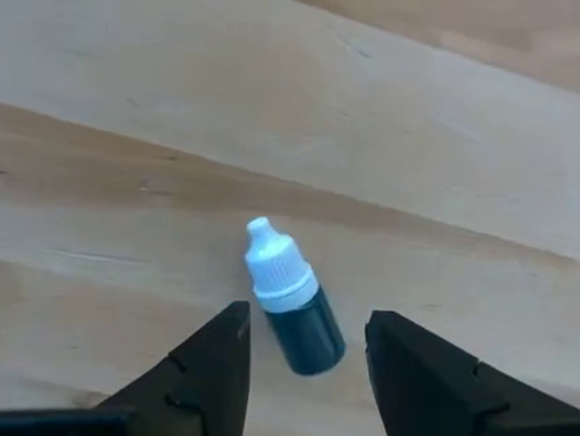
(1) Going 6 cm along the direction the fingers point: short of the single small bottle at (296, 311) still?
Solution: No
